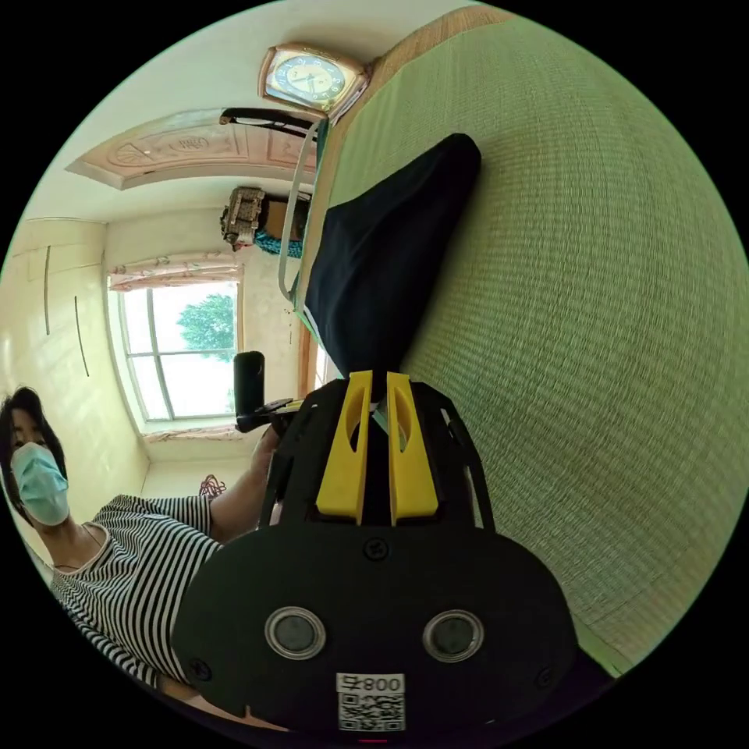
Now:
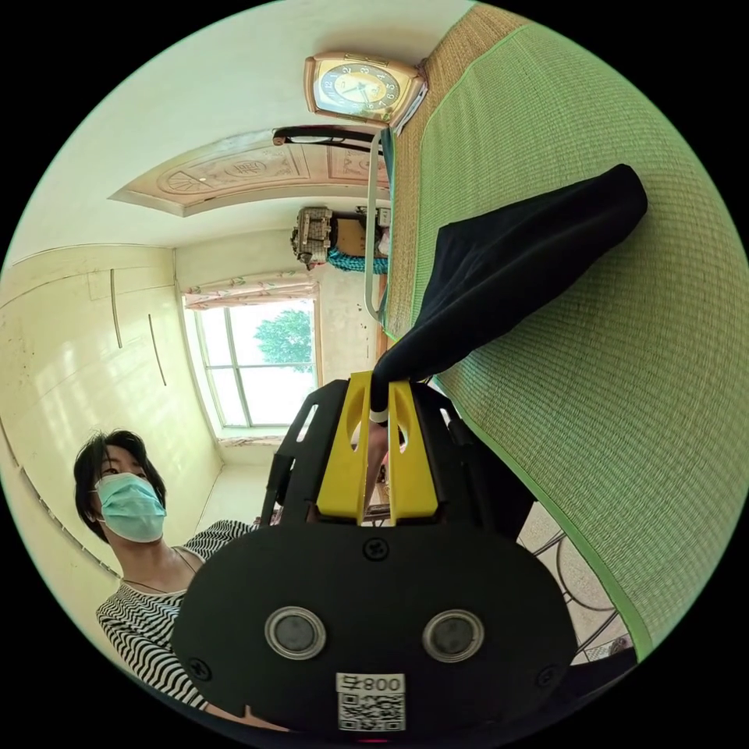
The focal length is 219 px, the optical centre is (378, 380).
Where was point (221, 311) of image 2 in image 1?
[144, 293]
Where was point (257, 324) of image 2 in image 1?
[181, 309]
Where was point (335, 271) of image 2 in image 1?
[261, 253]
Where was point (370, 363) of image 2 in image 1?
[293, 348]
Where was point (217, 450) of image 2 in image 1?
[142, 447]
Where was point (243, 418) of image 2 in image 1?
[165, 411]
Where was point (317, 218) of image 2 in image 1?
[249, 198]
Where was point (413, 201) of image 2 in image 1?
[327, 189]
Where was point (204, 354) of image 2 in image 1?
[125, 340]
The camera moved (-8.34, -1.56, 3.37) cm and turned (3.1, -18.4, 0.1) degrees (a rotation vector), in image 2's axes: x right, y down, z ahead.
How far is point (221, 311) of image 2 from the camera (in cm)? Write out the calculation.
In image 1: (144, 293)
Lens distortion: too large to triangulate
Depth ≈ 268.8 cm
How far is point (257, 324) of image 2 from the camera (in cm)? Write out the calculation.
In image 1: (181, 309)
Lens distortion: too large to triangulate
Depth ≈ 286.9 cm
